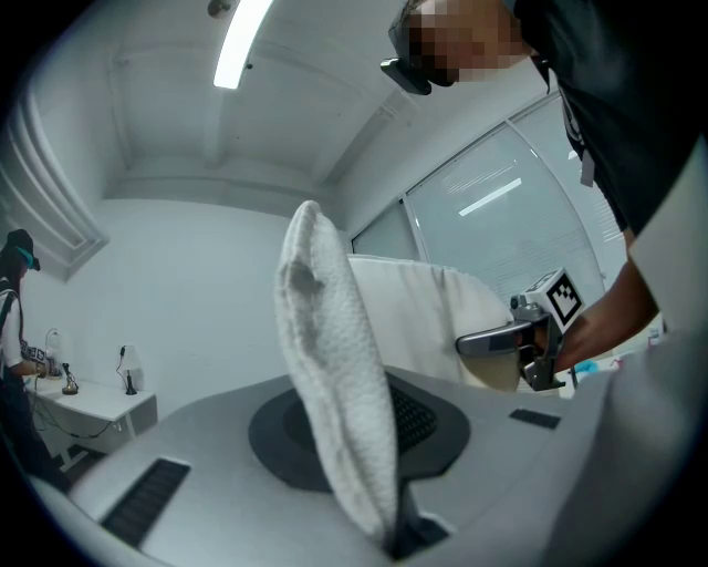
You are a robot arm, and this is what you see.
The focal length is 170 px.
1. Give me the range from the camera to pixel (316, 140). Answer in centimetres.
187
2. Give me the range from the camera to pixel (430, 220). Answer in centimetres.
135
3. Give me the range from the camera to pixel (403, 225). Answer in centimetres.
158
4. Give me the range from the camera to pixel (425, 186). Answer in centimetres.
138
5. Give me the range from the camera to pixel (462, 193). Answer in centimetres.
111
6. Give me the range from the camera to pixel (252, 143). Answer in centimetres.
164
